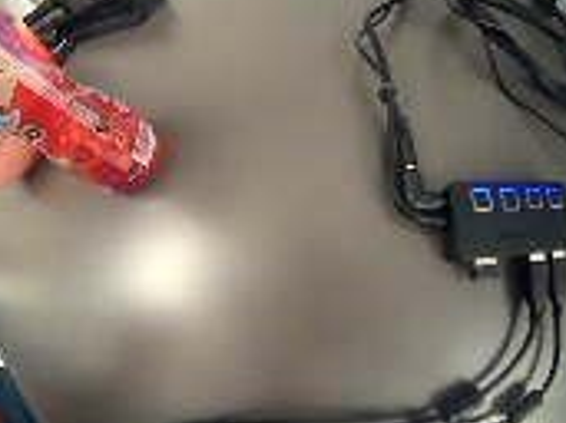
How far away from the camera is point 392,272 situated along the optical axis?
0.131 m

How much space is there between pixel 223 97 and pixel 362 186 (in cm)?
12.8

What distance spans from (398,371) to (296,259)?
8.7cm

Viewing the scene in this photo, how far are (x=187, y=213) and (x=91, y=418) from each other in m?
0.214

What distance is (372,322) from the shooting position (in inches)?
4.96

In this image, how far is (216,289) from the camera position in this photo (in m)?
0.148

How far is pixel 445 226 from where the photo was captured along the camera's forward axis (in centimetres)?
12.5

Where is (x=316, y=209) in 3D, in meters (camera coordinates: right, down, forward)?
(0.020, -0.001, 0.149)

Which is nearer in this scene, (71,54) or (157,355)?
(157,355)

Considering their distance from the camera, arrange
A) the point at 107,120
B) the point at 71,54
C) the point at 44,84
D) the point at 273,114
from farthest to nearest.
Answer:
1. the point at 71,54
2. the point at 273,114
3. the point at 107,120
4. the point at 44,84

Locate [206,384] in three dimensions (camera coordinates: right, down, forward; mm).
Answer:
(-45, 112, 133)

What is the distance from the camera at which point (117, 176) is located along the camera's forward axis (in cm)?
15.1

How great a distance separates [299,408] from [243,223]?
11.8 centimetres

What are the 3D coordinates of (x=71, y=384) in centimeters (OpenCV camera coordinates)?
(-19.1, 16.3, 14.5)

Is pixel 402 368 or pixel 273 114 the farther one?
pixel 273 114

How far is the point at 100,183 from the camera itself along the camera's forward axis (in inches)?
5.95

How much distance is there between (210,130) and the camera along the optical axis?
0.597 feet

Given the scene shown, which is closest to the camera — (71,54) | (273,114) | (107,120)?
(107,120)

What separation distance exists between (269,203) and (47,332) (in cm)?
25.5

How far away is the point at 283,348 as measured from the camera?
13.1 cm

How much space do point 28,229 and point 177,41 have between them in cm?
28.2

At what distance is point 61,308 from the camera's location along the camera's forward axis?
16.7 centimetres

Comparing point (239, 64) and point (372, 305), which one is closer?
point (372, 305)
